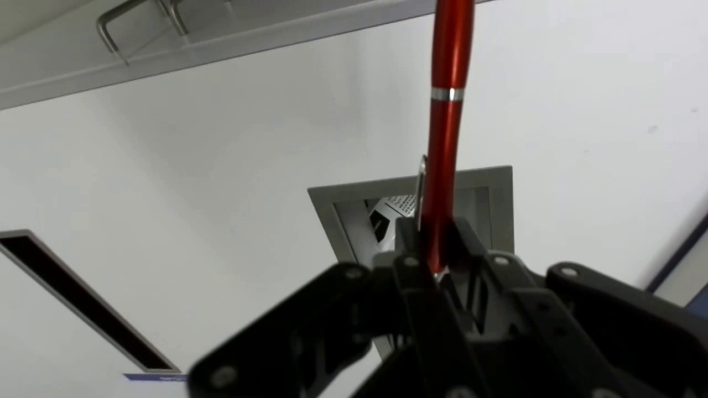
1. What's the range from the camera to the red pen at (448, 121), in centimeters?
Approximately 14.3 cm.
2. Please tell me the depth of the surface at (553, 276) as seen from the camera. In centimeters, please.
Approximately 12.1 cm.
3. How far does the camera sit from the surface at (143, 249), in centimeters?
Approximately 43.9 cm.
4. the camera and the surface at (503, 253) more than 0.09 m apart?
Yes.
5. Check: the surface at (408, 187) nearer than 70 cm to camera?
Yes.
